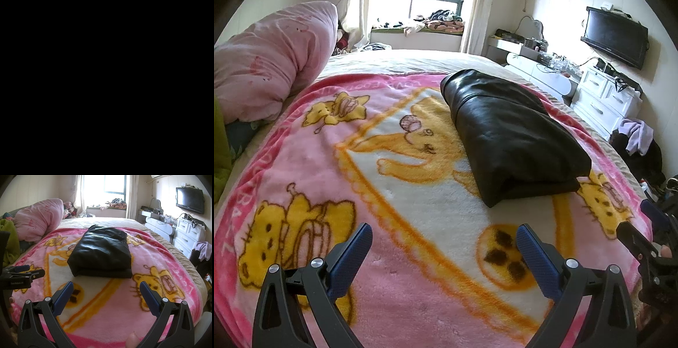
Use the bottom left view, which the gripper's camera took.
- z offset pixel 131,197 from pixel 170,252: 162 centimetres
- the folded black leather garment seen at 101,253 observed depth: 24 centimetres
- viewer distance to the pink cartoon-print fleece blanket seen at 119,308: 18 centimetres
- nearer the camera, pixel 126,221 or pixel 115,206: Pixel 126,221
- pixel 65,272 z distance from camera: 28 centimetres
- depth of pixel 168,238: 119 centimetres
- pixel 97,231 depth value: 37 centimetres
